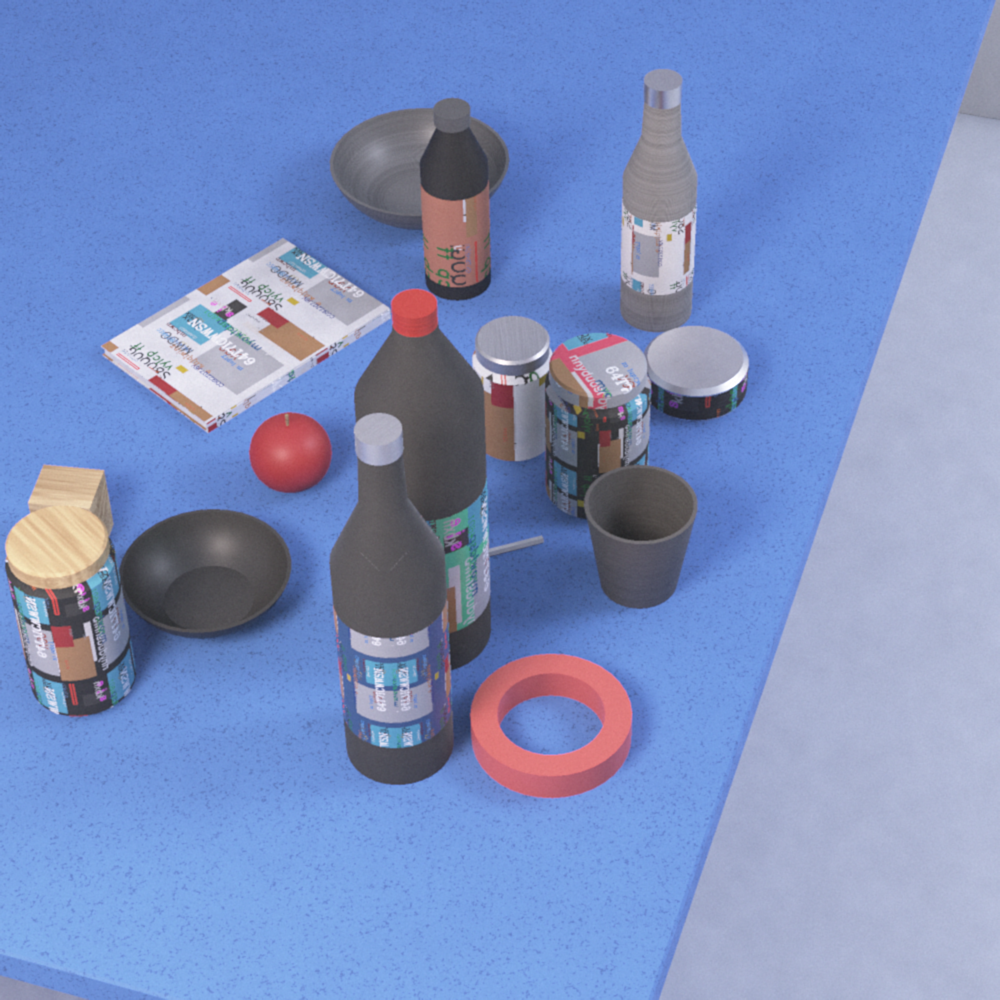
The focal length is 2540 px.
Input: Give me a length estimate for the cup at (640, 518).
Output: 0.10 m.
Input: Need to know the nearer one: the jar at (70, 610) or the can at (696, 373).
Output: The jar.
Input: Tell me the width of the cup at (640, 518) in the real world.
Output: 0.07 m.
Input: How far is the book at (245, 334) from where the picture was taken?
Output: 2.10 m.
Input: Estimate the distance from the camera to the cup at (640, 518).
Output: 1.90 m.
